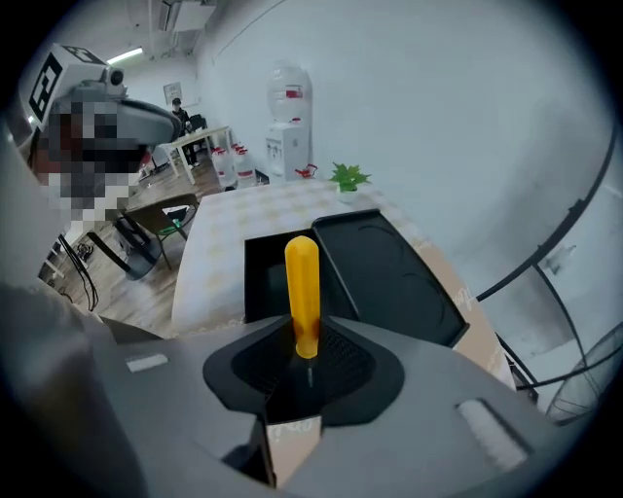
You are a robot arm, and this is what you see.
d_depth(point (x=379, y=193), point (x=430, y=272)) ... 28 centimetres.
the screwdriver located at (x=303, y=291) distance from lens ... 10 centimetres.
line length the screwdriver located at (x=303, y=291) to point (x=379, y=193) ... 48 centimetres.
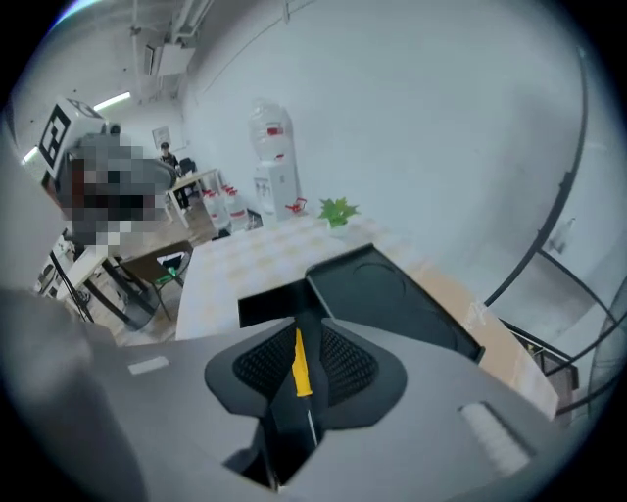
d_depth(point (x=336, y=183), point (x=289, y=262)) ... 69 centimetres.
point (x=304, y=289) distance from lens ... 24 centimetres.
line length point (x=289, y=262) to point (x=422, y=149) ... 85 centimetres.
